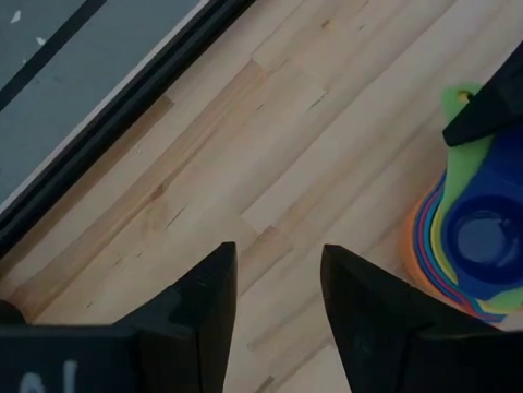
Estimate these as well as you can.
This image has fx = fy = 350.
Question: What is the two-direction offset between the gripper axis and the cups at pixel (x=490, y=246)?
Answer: It's 12.9cm right and 4.0cm down.

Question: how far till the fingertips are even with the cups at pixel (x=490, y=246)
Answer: Roughly 8.6cm ahead of the tips.

